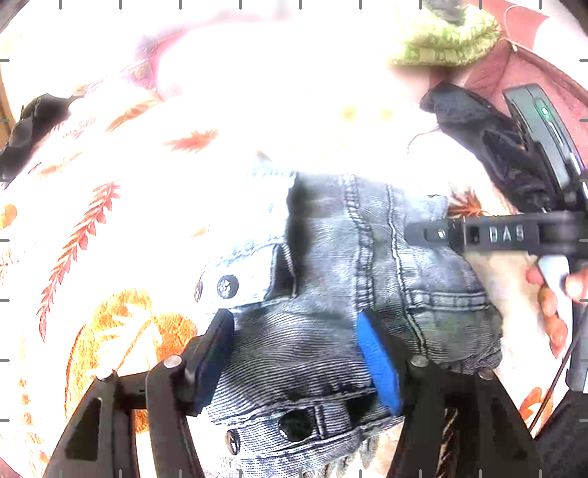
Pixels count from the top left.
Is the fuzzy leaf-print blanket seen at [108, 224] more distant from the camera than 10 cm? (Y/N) Y
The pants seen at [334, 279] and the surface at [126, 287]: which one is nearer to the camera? The pants seen at [334, 279]
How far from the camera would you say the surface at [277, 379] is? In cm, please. 9 cm
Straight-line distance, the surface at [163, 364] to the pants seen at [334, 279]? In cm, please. 10 cm
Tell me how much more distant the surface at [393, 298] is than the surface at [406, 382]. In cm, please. 7 cm
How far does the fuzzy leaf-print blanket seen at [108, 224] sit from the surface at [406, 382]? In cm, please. 29 cm
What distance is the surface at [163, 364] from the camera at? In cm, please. 7 cm
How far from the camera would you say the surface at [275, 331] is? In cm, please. 11 cm
